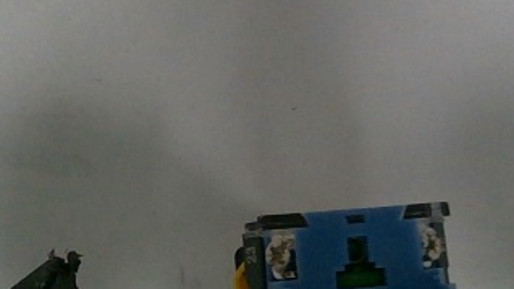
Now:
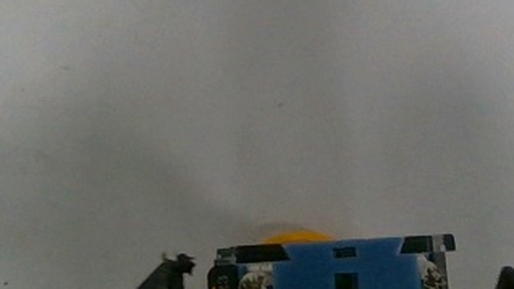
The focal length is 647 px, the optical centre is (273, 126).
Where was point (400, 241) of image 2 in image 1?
[402, 208]
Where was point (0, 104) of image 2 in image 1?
[40, 114]
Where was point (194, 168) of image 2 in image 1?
[217, 168]
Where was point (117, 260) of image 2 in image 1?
[149, 253]
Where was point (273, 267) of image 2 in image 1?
[295, 233]
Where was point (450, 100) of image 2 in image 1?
[449, 100]
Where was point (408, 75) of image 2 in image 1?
[410, 77]
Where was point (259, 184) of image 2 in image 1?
[277, 181]
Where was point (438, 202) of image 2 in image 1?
[442, 193]
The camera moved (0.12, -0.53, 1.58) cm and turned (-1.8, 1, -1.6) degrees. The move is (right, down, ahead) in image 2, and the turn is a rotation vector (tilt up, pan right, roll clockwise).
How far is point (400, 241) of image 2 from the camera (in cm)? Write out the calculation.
Match in image 1: (402, 208)
Lens distortion: small
With the camera's turn undone = (402, 208) rotated by (1.8, -1, 1.6) degrees = (388, 191)
Shift in y = 191 - 241 = -50 px
Pixels from centre = 191 - 126 = 65 px
Depth = (focal length * move down - pixels from centre * move ahead) / shift = (647 * (-0.53) - 65 * 1.58) / (-50) = (-342.91 - 102.7) / (-50) = -445.61 / (-50) = 8.9 cm
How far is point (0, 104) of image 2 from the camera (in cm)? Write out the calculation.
Match in image 1: (40, 114)
Lens distortion: small
With the camera's turn undone = (40, 114) rotated by (1.8, -1, 1.6) degrees = (28, 87)
Shift in x = 28 - 0 = 28 px
Pixels from centre = 28 - 273 = -245 px
Depth = (focal length * move right - pixels from centre * move ahead) / shift = (647 * 0.12 - (-245) * 1.58) / 28 = (77.64 - (-387.1)) / 28 = 464.74 / 28 = 16.6 cm
